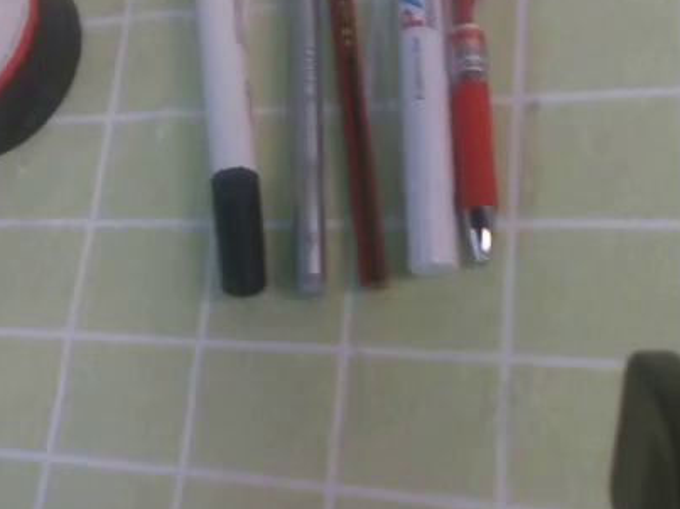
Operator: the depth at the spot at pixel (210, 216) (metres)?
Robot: 0.337 metres.
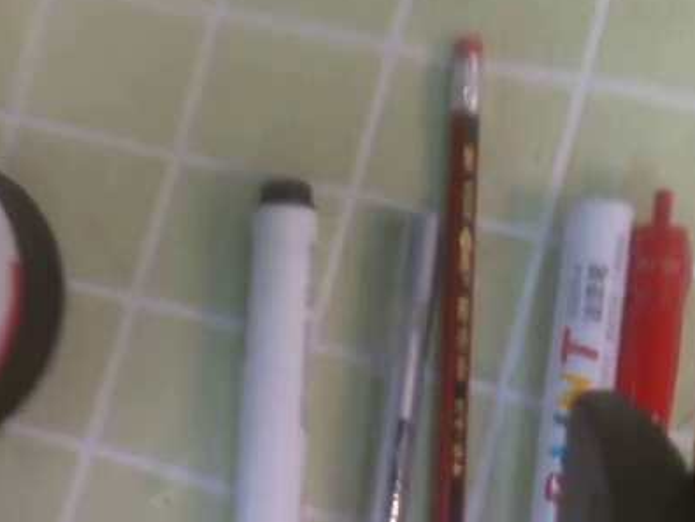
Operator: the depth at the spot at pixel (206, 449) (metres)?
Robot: 0.264 metres.
